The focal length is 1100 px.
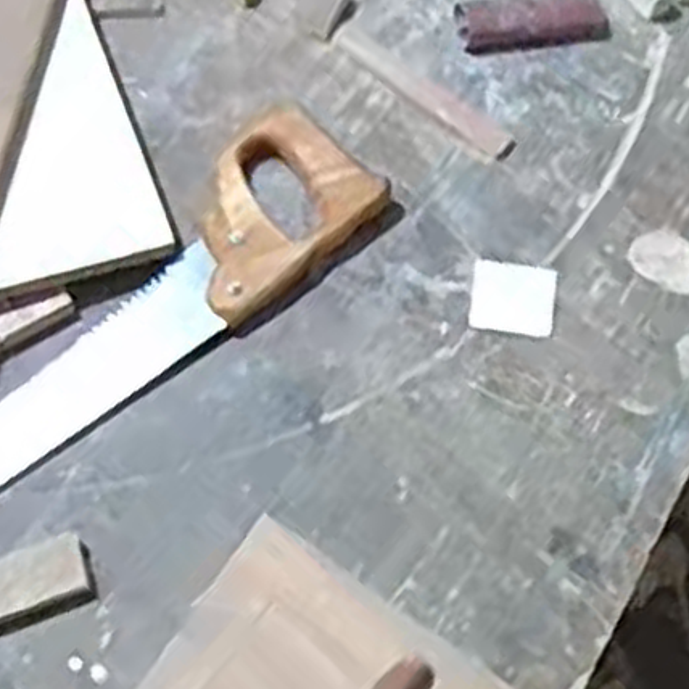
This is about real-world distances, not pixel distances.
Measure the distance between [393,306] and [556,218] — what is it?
0.427 feet

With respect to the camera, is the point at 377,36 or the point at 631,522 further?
the point at 377,36

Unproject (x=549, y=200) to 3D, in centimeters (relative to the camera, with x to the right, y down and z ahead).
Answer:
(13.6, -9.7, 74.6)

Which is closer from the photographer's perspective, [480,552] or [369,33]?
[480,552]

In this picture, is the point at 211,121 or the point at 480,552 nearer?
the point at 480,552

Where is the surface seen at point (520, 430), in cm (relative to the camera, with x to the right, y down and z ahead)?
(10.5, 5.1, 68.0)

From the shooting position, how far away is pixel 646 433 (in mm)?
686

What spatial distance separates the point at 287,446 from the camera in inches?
26.08

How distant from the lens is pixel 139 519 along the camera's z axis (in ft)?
2.090

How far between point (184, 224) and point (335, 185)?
102 mm

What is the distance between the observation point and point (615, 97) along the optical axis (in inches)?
31.08

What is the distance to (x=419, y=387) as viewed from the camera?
685mm

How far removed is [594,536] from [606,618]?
0.046 meters

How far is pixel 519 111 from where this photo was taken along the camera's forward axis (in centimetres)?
77.2

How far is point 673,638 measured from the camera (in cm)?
141.3

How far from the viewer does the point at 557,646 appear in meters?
0.630

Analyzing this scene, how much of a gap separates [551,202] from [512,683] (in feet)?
1.014

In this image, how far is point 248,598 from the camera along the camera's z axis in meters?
0.606

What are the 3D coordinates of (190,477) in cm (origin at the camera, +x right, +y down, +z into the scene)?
(-9.1, 7.8, 64.9)

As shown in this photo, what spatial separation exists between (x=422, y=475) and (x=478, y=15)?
33.3 centimetres

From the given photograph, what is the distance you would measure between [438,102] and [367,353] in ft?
0.653
